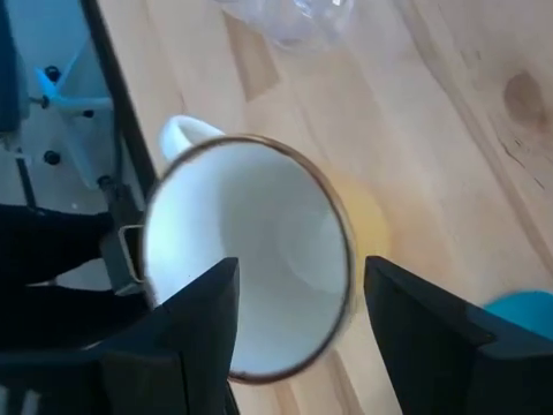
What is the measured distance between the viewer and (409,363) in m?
0.080

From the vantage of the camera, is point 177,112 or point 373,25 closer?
point 373,25

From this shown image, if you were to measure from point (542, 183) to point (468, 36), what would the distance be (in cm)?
9.0

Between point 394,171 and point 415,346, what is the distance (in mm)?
164

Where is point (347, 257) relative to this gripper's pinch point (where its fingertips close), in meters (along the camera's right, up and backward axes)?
(0.015, 0.002, -0.017)

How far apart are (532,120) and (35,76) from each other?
1.908 metres

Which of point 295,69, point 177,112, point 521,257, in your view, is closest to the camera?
point 521,257

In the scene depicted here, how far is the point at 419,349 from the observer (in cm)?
7.5

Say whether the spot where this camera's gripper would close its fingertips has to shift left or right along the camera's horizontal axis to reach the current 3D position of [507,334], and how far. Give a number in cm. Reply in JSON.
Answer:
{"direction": "right", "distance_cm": 3.0}

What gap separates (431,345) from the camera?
0.071m

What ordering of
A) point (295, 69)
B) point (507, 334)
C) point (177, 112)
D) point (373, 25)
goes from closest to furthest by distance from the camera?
point (507, 334) < point (373, 25) < point (295, 69) < point (177, 112)

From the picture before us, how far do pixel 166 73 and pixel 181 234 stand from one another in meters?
0.188

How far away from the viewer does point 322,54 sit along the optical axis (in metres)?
0.248

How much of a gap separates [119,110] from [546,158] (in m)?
0.321

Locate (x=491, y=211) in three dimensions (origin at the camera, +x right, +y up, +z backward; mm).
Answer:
(117, -2, -205)

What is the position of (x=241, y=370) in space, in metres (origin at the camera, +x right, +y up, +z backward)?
(-0.014, -0.064, -0.147)

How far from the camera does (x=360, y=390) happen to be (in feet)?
0.781

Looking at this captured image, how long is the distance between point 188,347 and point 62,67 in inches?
75.35

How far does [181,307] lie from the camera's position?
0.073 meters

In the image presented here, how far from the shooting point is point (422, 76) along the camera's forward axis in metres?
0.220

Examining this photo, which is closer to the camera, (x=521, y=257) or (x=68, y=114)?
(x=521, y=257)

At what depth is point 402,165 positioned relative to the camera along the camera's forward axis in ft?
0.740

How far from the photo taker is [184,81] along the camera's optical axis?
0.987ft

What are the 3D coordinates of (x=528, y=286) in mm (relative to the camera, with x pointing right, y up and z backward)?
(132, -42, -198)

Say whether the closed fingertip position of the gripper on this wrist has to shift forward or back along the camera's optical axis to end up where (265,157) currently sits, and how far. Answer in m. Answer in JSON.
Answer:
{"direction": "forward", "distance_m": 0.047}

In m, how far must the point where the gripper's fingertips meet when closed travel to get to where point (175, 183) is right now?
0.083

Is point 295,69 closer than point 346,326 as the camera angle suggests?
No
